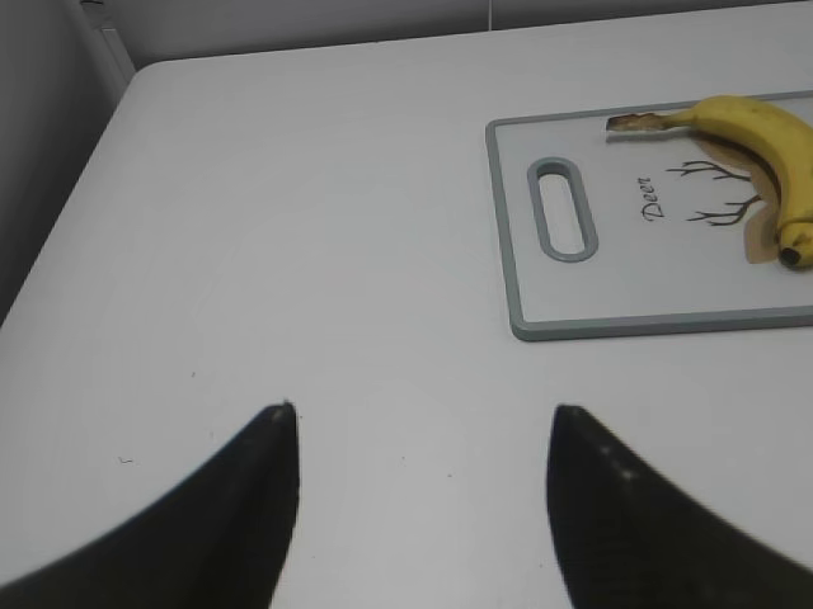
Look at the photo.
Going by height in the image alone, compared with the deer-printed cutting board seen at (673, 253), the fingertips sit lower.
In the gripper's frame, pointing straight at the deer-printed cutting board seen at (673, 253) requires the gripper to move down.
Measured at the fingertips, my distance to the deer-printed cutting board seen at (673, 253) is 14.1 in.
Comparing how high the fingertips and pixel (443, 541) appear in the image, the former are higher.
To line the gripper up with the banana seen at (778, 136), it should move 10.2 in right and 0.6 in up.
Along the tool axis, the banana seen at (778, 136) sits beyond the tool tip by 14.2 in.
